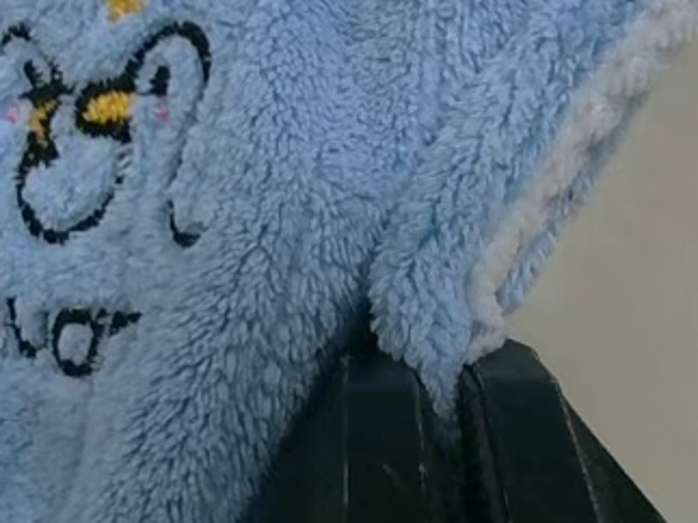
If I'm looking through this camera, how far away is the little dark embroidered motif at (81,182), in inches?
4.2
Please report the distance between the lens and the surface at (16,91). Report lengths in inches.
4.5
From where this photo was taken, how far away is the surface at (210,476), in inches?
3.2
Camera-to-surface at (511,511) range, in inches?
2.5
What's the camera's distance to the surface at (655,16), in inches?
3.3
